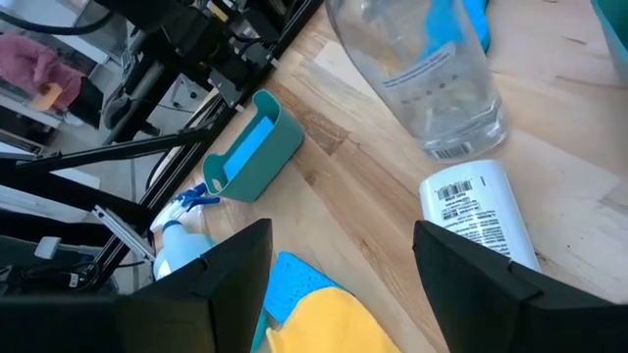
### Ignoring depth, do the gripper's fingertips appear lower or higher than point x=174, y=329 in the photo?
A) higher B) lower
A) higher

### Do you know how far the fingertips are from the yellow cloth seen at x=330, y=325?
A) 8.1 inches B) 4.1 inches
A) 8.1 inches

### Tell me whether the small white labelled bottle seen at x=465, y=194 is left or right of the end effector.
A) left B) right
B) right

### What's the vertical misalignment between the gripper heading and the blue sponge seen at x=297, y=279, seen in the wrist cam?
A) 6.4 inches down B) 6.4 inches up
A) 6.4 inches down

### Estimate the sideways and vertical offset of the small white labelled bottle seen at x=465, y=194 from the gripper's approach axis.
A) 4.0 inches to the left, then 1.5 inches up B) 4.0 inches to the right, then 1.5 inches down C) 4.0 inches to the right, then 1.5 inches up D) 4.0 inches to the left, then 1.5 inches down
B) 4.0 inches to the right, then 1.5 inches down

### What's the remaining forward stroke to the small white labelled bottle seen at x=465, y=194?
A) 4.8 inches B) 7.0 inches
A) 4.8 inches

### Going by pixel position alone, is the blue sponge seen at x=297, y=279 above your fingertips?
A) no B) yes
A) no

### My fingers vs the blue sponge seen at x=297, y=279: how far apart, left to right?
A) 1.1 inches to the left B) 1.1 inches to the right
A) 1.1 inches to the left

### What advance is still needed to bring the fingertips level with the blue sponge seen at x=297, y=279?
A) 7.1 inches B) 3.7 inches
A) 7.1 inches

